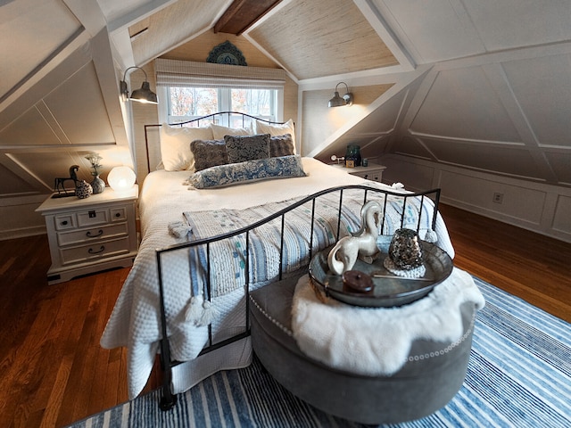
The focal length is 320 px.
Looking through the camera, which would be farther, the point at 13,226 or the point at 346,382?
the point at 13,226

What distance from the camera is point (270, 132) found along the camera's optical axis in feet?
10.6

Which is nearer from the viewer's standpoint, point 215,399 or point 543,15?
point 215,399

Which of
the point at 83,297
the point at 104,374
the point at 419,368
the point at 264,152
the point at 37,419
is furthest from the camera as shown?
the point at 264,152

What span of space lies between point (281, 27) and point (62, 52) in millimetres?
2151

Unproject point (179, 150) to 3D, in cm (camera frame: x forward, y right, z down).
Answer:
(289, -95, -57)

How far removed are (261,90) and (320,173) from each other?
5.60ft

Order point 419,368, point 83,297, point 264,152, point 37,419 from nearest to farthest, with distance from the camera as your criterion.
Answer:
point 419,368
point 37,419
point 83,297
point 264,152

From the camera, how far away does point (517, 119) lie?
8.77 ft

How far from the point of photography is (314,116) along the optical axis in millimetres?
4105

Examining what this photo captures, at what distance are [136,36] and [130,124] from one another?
39.2 inches

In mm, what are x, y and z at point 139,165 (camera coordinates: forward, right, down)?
(3459, -1567, -522)

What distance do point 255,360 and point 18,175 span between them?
258 cm

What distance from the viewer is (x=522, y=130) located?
9.06 ft

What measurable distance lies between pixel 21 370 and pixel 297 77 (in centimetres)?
384

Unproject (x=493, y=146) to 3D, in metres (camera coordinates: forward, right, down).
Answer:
(3.24, 2.09, -0.68)

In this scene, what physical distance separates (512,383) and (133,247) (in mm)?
2708

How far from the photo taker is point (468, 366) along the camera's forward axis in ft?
5.59

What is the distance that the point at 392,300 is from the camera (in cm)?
130

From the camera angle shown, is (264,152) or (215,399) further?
(264,152)

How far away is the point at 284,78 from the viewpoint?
160 inches

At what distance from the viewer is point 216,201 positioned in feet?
6.93

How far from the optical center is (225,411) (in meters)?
1.43
